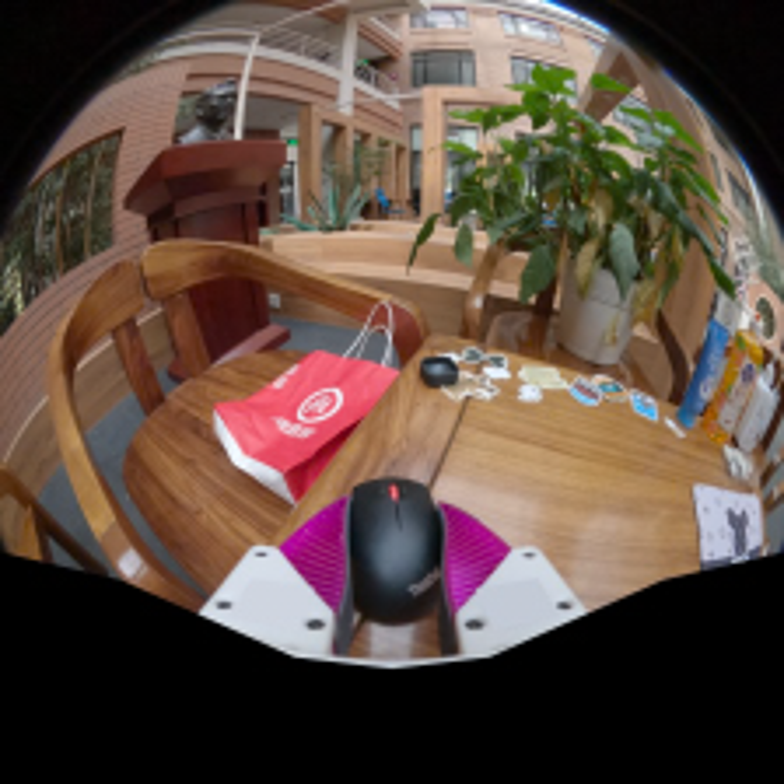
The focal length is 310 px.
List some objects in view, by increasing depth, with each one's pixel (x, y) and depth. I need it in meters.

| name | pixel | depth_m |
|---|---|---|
| sticker | [645, 407] | 0.314 |
| sticker | [530, 393] | 0.335 |
| sticker | [582, 390] | 0.343 |
| sticker | [607, 386] | 0.353 |
| sticker | [537, 376] | 0.367 |
| sticker | [474, 355] | 0.399 |
| red paper bag | [281, 435] | 0.448 |
| wooden chair | [176, 267] | 0.548 |
| wooden podium | [218, 190] | 0.917 |
| wooden chair | [512, 327] | 0.929 |

